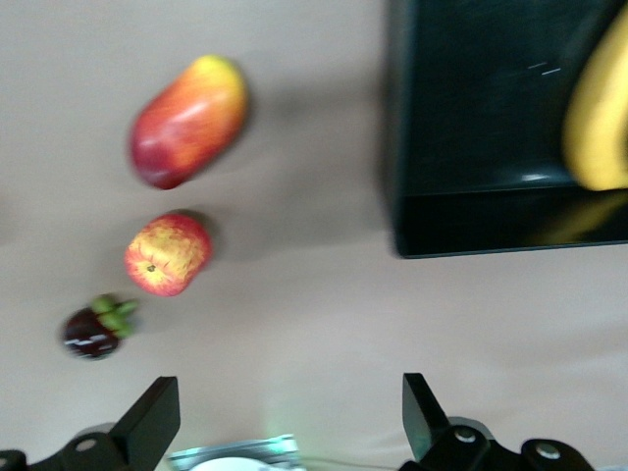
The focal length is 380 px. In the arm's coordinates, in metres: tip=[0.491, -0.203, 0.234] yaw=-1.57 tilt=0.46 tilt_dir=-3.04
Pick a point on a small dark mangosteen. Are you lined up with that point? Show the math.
Small dark mangosteen: at (96, 329)
Where the gripper would land: (292, 175)
Error right in the picture ≈ -0.214 m
Error up in the picture ≈ -0.145 m
Picture right, in the arm's axes = (cos(yaw), sin(yaw)) = (cos(-1.57), sin(-1.57)) = (0.001, -1.000)
Picture up, in the arm's axes = (-sin(yaw), cos(yaw)) = (1.000, 0.001)
Move = error right × picture right + error up × picture up = -0.214 × (0.001, -1.000) + (-0.145) × (1.000, 0.001) = (-0.145, 0.214) m
New position = tip + move = (0.491, -0.203) + (-0.145, 0.214) = (0.346, 0.011) m
Length of the move = √((-0.145)² + 0.214²) = 0.258 m
Lined up (within 0.02 m)? 0.258 ≥ 0.02, so no
